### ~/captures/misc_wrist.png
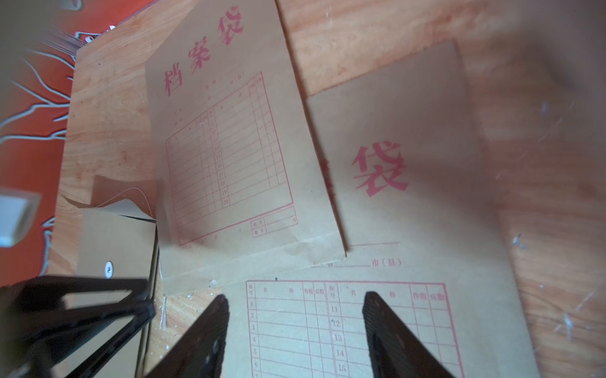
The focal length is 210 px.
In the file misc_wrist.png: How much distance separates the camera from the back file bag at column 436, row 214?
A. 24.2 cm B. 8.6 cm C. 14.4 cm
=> C. 14.4 cm
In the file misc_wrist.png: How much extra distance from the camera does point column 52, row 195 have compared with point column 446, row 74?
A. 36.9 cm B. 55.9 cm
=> A. 36.9 cm
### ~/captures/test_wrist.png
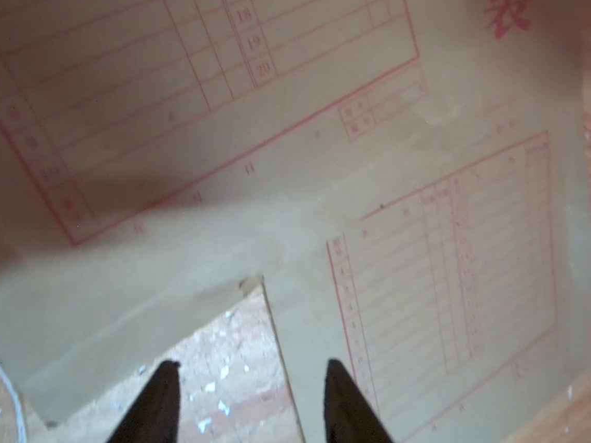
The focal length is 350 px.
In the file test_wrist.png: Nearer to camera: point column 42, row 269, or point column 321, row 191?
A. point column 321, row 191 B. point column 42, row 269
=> B. point column 42, row 269
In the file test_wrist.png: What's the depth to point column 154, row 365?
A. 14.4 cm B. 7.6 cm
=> A. 14.4 cm
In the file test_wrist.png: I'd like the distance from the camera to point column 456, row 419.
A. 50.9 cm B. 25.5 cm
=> B. 25.5 cm
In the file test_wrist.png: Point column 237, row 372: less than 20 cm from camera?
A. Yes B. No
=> A. Yes
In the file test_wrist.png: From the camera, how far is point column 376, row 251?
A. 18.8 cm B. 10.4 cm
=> A. 18.8 cm
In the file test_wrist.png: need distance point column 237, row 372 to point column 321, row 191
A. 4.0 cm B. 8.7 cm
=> B. 8.7 cm
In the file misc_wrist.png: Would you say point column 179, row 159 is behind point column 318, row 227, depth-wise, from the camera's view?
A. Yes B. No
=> A. Yes
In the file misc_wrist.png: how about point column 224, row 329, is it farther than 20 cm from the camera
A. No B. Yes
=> A. No
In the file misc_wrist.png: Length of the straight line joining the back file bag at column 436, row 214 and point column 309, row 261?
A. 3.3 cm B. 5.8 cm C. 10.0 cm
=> C. 10.0 cm
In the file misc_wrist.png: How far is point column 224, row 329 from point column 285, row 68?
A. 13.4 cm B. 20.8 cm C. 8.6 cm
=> B. 20.8 cm
